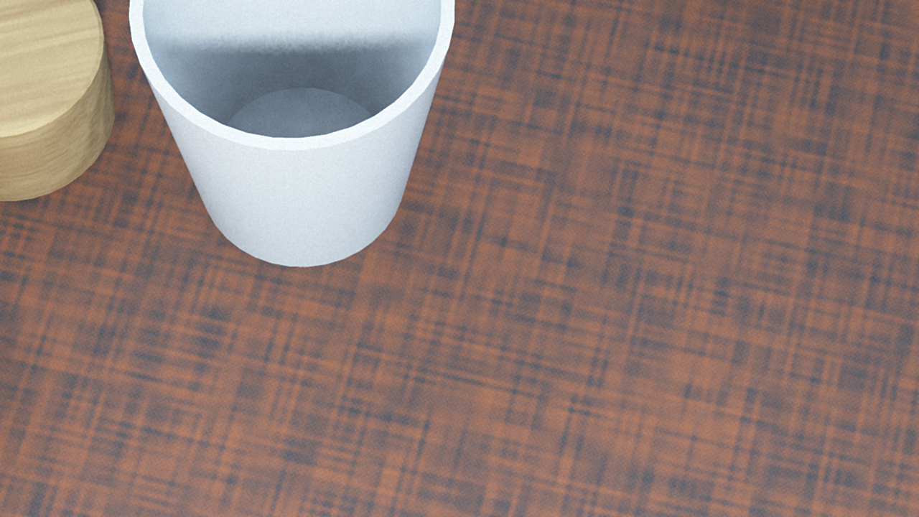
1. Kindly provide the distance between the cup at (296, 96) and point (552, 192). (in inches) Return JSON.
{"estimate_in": 2.7}
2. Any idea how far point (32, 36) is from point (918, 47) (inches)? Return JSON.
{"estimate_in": 9.0}
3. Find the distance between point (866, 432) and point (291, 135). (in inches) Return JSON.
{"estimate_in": 6.4}
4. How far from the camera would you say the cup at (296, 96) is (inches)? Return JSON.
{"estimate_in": 29.7}
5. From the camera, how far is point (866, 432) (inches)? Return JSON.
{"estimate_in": 28.4}
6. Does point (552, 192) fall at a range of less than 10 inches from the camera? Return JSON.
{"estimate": false}
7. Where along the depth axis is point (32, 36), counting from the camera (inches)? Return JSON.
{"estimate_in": 28.6}
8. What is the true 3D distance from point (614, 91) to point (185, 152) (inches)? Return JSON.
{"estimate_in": 4.9}
